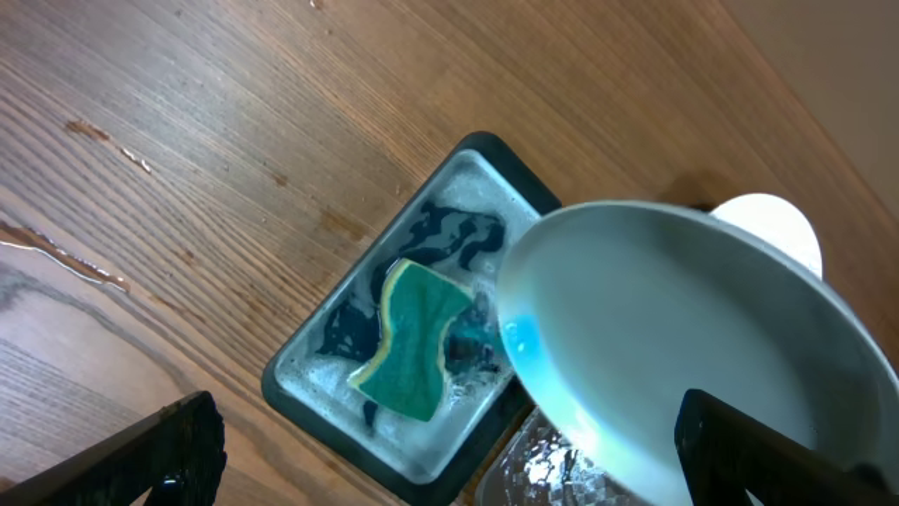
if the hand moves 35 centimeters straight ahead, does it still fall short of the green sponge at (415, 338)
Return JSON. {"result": false}
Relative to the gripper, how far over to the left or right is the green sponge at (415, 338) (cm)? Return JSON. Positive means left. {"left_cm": 3.0}
